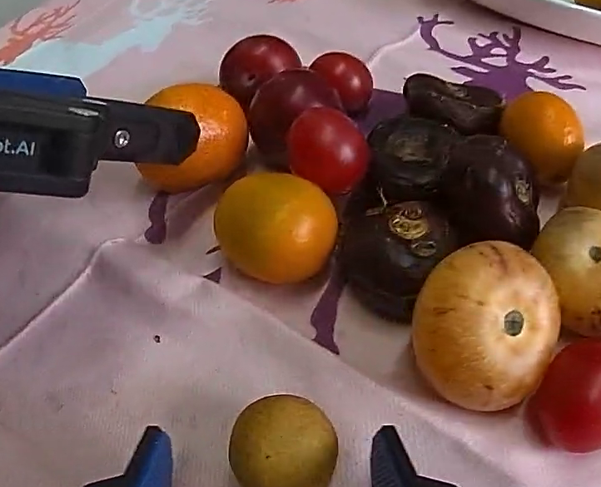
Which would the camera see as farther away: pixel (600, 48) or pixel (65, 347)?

pixel (600, 48)

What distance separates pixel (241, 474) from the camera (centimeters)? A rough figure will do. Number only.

11

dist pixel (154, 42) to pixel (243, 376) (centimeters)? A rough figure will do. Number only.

26

